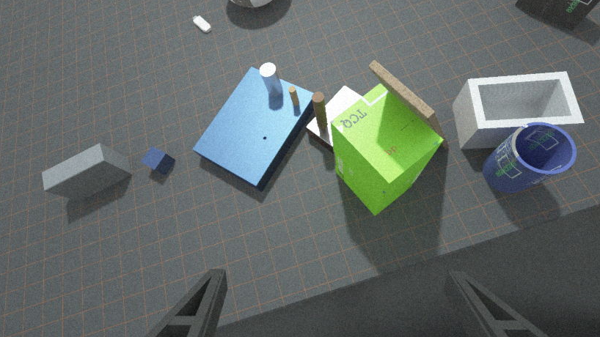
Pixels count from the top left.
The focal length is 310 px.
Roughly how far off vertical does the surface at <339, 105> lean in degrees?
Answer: 90°
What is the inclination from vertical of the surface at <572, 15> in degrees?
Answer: 0°
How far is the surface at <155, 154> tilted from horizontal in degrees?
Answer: 0°
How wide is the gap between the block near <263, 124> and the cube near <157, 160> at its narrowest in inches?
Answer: 1.3 in
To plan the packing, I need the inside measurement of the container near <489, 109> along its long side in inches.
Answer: 2.9 in
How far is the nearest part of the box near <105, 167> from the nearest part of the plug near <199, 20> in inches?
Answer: 8.4 in
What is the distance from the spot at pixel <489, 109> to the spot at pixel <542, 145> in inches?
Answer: 2.7 in
